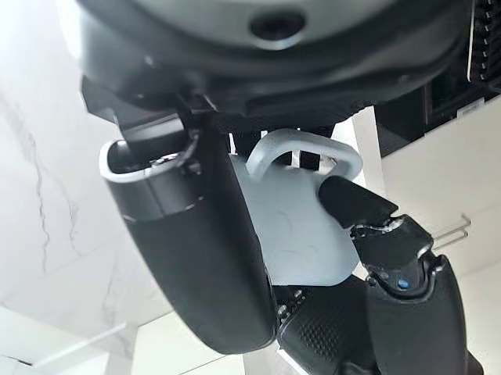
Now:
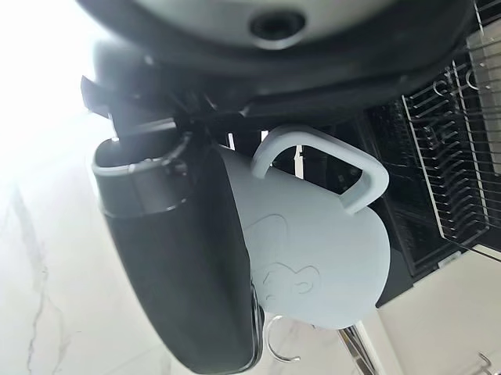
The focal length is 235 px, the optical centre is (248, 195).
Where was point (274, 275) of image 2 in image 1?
moved
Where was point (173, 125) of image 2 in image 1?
moved
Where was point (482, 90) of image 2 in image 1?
out of view
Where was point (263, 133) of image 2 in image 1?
moved
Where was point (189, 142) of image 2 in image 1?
on the gripper
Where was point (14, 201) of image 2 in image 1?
out of view
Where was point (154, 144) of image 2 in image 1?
moved
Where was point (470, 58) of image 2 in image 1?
out of view
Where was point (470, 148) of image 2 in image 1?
out of view
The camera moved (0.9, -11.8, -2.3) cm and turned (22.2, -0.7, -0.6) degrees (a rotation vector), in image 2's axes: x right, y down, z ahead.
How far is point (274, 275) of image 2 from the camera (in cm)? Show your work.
Same point in image 1: it moved, so can't triangulate
Depth by eye ≈ 9.8 cm
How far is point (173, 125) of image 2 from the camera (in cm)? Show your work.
Same point in image 1: it moved, so can't triangulate
Depth by eye ≈ 5.8 cm
